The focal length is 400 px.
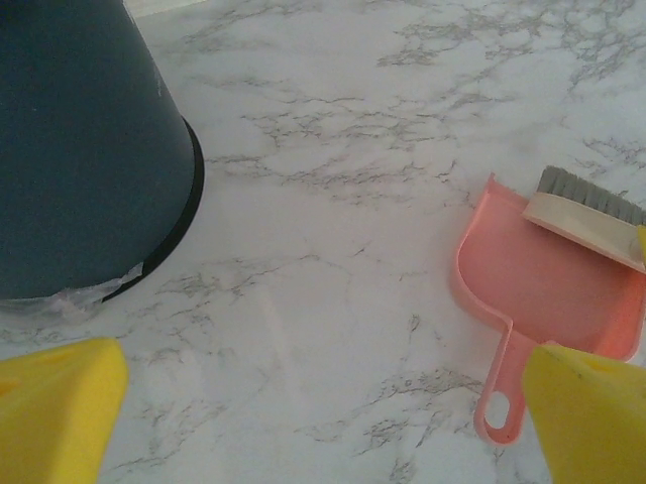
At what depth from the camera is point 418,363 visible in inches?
11.44

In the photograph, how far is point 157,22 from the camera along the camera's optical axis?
1.457ft

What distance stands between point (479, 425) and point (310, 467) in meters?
0.114

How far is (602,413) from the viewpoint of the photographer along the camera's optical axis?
7.1 cm

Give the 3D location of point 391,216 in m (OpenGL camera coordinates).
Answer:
(0.060, 0.021, -0.341)

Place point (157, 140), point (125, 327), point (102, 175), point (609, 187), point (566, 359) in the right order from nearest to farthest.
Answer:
point (566, 359), point (102, 175), point (157, 140), point (125, 327), point (609, 187)

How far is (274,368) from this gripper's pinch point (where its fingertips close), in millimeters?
208

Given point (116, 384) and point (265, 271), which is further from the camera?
point (265, 271)

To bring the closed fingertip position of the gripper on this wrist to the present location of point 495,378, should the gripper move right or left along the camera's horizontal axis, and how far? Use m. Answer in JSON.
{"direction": "right", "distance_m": 0.109}

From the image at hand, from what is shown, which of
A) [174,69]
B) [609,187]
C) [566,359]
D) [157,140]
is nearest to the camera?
[566,359]

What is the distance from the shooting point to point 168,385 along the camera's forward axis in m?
0.285

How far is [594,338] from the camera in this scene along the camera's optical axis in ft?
0.969

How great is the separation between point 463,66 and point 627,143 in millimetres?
173

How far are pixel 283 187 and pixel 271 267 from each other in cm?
7.7

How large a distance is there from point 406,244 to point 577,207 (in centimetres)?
13.7

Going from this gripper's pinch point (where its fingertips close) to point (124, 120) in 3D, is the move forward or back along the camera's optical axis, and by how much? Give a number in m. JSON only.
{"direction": "forward", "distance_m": 0.132}

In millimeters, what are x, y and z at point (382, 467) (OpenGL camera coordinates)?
(41, -152, -263)

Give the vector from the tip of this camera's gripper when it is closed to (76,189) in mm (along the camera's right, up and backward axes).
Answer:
(-136, 58, -120)

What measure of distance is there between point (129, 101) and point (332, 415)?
242mm

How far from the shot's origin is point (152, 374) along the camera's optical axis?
0.289 metres

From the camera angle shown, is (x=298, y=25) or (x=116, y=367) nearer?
(x=116, y=367)

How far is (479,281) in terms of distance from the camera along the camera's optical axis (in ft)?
1.032

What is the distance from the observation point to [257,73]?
0.411 m

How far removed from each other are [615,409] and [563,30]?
50.0 cm

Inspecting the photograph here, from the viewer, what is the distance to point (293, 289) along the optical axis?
1.032 feet

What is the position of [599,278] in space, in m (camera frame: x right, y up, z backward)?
(0.223, -0.031, -0.314)

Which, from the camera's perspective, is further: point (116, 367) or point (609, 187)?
point (609, 187)
